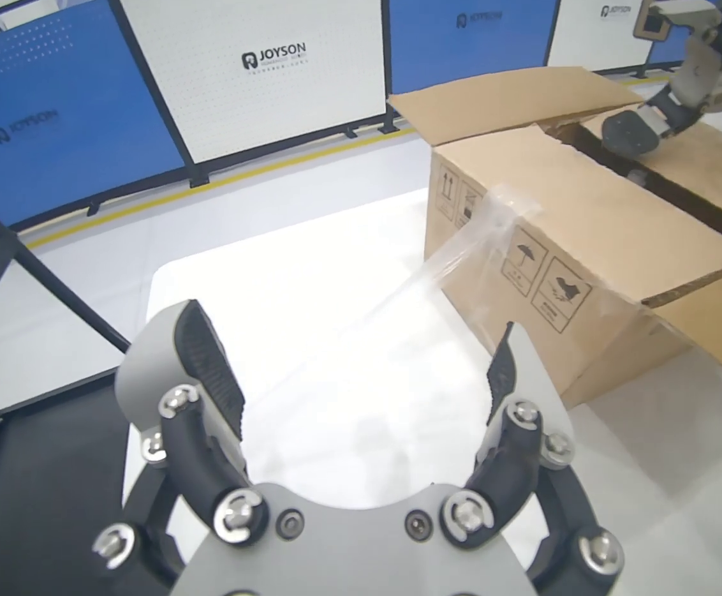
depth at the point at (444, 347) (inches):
13.4
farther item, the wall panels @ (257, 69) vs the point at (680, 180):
wall panels @ (257, 69)
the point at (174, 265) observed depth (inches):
19.0
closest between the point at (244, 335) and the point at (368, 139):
point at (244, 335)
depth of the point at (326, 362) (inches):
13.4
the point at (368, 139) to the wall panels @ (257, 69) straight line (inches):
35.1
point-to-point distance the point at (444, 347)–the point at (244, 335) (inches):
9.6
